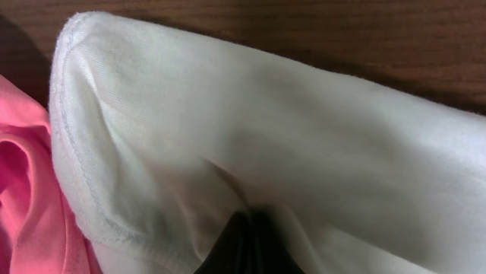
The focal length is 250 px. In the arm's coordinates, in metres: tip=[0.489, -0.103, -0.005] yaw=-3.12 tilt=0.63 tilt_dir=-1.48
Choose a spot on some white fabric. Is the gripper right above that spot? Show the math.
White fabric: pixel (206, 129)
Going straight down, the gripper lands at: (242, 223)
Error right in the image ≈ -0.015 m
Error up in the image ≈ 0.038 m
Image right, in the arm's axes = (cos(yaw), sin(yaw)) = (cos(-3.12), sin(-3.12)) = (-1.000, -0.022)
Image up, in the arm's axes = (-sin(yaw), cos(yaw)) = (0.022, -1.000)
Move = error right × image right + error up × image up = -0.015 × (-1.000, -0.022) + 0.038 × (0.022, -1.000) = (0.016, -0.038) m
Target = tip + move = (0.489, -0.103) + (0.016, -0.038) = (0.505, -0.141) m
Distance to move = √(0.016² + (-0.038)²) = 0.041 m
Lined up (within 0.02 m)? 0.041 ≥ 0.02, so no
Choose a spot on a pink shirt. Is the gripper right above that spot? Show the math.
Pink shirt: pixel (46, 247)
Going straight down, the gripper lands at: (242, 223)
Error right in the image ≈ -0.072 m
Error up in the image ≈ -0.007 m
Image right, in the arm's axes = (cos(yaw), sin(yaw)) = (cos(-3.12), sin(-3.12)) = (-1.000, -0.022)
Image up, in the arm's axes = (-sin(yaw), cos(yaw)) = (0.022, -1.000)
Move = error right × image right + error up × image up = -0.072 × (-1.000, -0.022) + (-0.007) × (0.022, -1.000) = (0.072, 0.009) m
Target = tip + move = (0.489, -0.103) + (0.072, 0.009) = (0.561, -0.094) m
Distance to move = √(0.072² + 0.009²) = 0.073 m
Lined up (within 0.02 m)? 0.073 ≥ 0.02, so no
